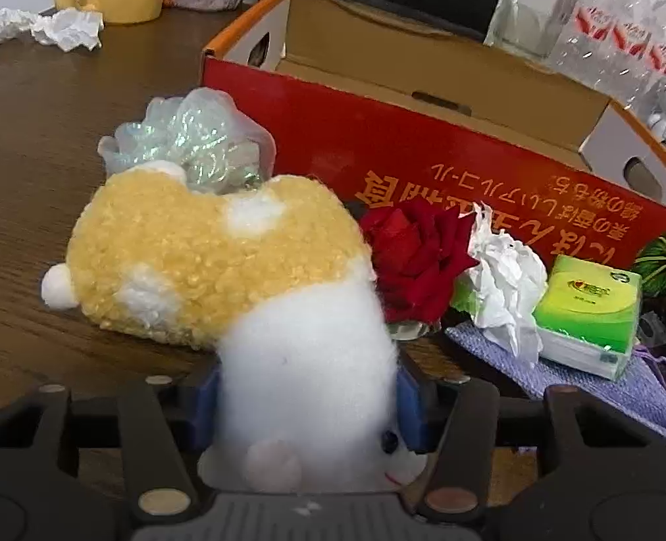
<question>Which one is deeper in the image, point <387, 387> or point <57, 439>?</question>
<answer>Point <387, 387></answer>
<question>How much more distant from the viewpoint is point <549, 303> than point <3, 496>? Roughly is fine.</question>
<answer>158mm</answer>
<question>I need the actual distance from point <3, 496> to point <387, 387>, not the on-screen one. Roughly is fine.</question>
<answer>90mm</answer>
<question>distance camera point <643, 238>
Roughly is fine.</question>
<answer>242mm</answer>
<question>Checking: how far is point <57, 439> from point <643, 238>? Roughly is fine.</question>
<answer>287mm</answer>
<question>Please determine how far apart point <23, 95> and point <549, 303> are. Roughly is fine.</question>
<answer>352mm</answer>
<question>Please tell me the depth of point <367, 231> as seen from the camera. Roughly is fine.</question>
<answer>195mm</answer>
